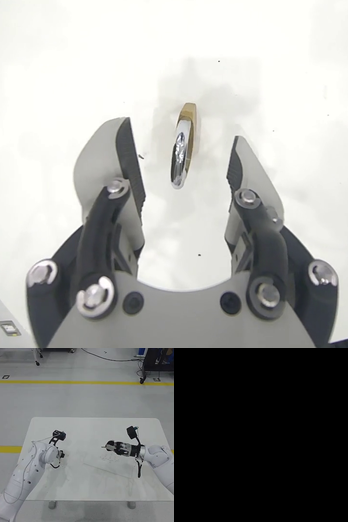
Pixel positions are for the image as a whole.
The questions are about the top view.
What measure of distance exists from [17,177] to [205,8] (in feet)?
0.66

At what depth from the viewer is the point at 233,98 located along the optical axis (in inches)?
5.95

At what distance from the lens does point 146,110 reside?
0.534 ft

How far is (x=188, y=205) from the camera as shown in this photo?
192 mm

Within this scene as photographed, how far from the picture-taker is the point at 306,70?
0.449 ft

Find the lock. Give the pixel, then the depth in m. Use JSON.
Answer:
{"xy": [181, 144], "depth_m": 0.115}

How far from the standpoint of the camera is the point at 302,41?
0.13 meters

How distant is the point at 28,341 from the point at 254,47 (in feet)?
6.17

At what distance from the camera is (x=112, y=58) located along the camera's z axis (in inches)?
5.92

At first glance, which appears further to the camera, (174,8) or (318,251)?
(318,251)

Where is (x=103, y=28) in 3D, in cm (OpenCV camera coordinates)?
(-4.7, -9.5, 14.3)

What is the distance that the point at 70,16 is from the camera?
142 millimetres

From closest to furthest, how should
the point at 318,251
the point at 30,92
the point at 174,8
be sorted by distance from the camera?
1. the point at 174,8
2. the point at 30,92
3. the point at 318,251

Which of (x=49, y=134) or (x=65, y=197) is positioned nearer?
(x=49, y=134)

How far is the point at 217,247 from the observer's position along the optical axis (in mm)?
206

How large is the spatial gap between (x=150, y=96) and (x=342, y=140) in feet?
0.46

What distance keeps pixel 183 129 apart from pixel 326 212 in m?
0.14

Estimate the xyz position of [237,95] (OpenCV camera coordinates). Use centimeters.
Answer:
(4.3, -5.3, 15.0)
